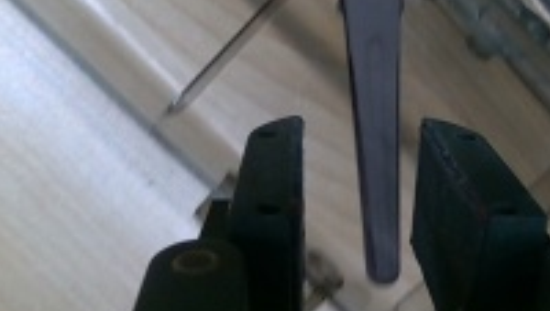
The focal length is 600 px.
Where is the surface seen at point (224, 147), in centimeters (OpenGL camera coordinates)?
(-1.8, 0.3, -21.5)

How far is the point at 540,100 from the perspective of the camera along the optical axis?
0.659 ft

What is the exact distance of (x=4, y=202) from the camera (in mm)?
226

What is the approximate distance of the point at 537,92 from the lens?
20.1 centimetres

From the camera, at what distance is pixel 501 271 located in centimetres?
7.5

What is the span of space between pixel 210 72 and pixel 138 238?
0.218 ft

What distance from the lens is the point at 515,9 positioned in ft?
0.64

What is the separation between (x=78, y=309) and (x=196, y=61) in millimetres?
104

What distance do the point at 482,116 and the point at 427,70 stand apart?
0.083 ft

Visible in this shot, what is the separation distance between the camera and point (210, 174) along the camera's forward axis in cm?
21.7

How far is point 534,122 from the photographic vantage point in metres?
0.20

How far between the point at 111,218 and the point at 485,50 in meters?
0.15

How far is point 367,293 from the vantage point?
21.9 centimetres

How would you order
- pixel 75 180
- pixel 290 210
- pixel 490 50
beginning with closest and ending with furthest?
pixel 290 210 → pixel 490 50 → pixel 75 180

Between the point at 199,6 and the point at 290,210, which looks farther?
the point at 199,6

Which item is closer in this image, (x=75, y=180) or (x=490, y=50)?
(x=490, y=50)

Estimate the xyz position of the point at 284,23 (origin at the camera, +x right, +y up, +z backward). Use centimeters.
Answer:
(0.4, 4.5, -20.5)

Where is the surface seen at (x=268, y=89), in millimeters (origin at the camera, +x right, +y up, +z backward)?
(-2, 23, -209)

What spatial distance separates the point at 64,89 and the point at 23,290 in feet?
0.26

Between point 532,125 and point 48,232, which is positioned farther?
point 48,232

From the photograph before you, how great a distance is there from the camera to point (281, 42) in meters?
0.21

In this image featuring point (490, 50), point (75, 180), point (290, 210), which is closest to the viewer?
point (290, 210)

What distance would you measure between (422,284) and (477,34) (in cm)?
9.2
